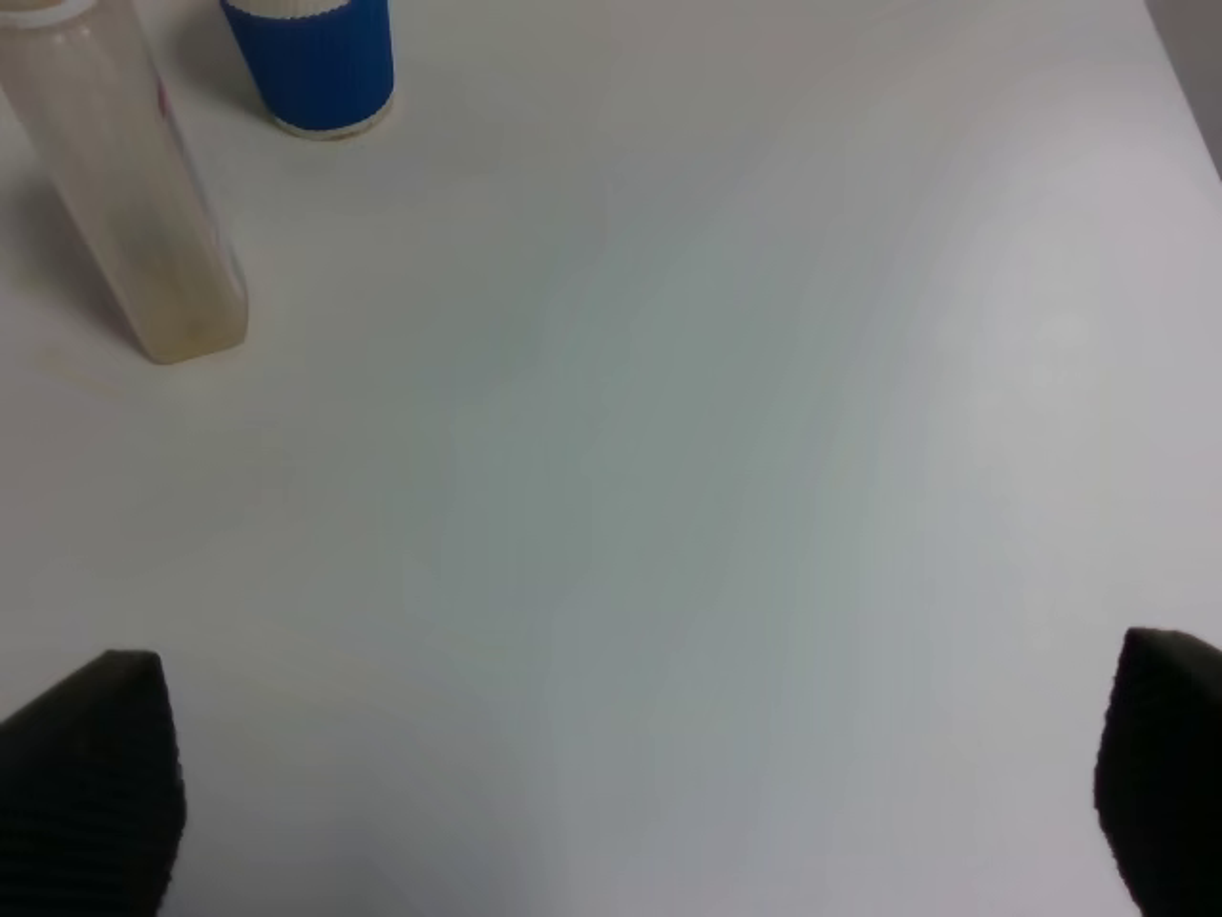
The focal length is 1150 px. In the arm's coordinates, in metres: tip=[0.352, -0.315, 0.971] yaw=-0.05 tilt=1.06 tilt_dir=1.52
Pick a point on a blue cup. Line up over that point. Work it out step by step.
Blue cup: at (316, 62)
Spot straight below the gripper: below the image
Error right in the image ≈ -0.118 m
Error up in the image ≈ 0.361 m
Image right, in the arm's axes = (cos(yaw), sin(yaw)) = (cos(-0.05), sin(-0.05)) = (0.999, -0.050)
Image up, in the arm's axes = (-sin(yaw), cos(yaw)) = (0.050, 0.999)
Move = error right · image right + error up · image up = -0.118 · (0.999, -0.050) + 0.361 · (0.050, 0.999) = (-0.100, 0.367) m
Target = tip + move = (0.352, -0.315) + (-0.100, 0.367) = (0.252, 0.052) m
Length of the move = √((-0.100)² + 0.367²) = 0.380 m
Lined up to begin with (within 0.02 m)? 0.380 ≥ 0.02, so no
